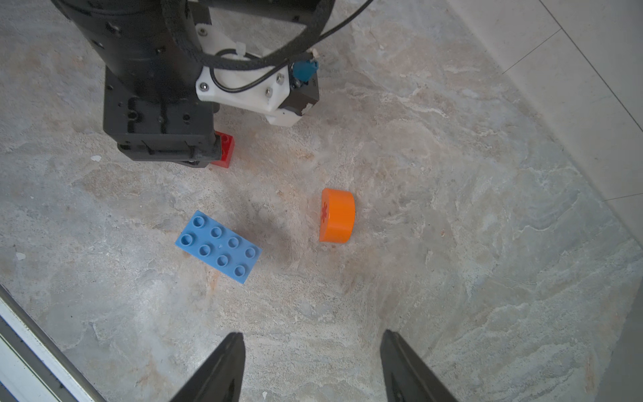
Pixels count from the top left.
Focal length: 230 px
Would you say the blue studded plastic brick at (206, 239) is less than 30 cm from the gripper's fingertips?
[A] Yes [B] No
A
